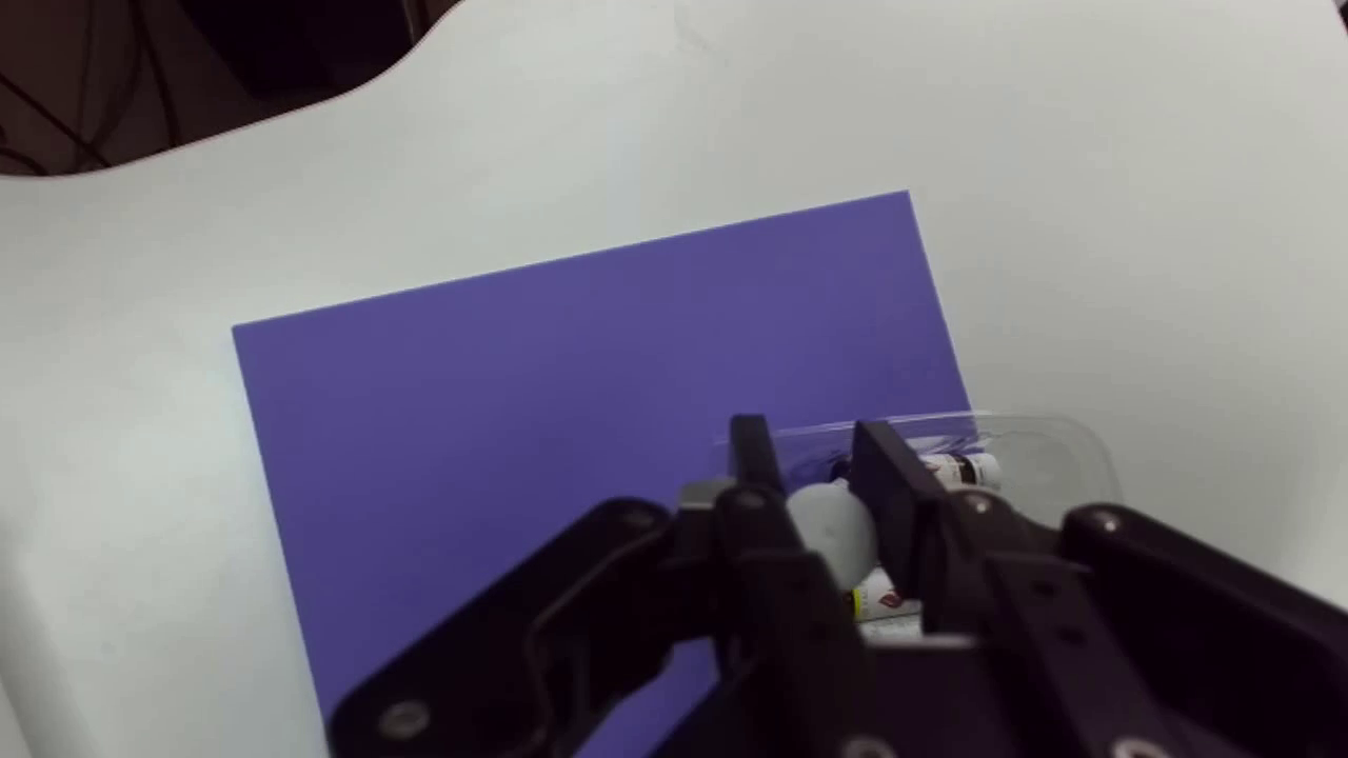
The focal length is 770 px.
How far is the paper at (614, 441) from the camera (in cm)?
36.4
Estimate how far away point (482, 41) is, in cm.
36.1
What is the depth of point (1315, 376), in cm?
44.8
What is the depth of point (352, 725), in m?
0.078
